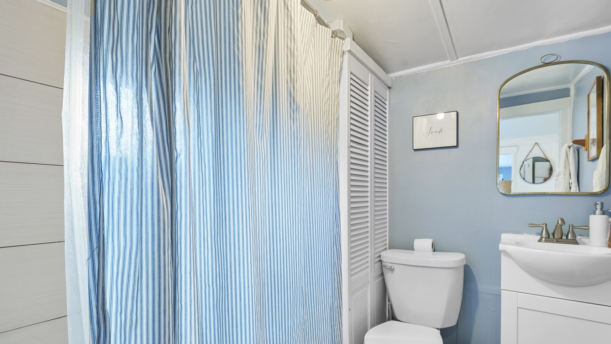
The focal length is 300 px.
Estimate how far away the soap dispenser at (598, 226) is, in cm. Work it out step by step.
Edge pixels: (599, 201), (598, 246)
Real size: about 22.1 cm
Size in the image = sqrt((599 - 598)^2 + (246 - 201)^2) = 45 px
Distance from the camera = focal length * real size / size in the image = 300 * 22.1 / 45 = 147.3 cm
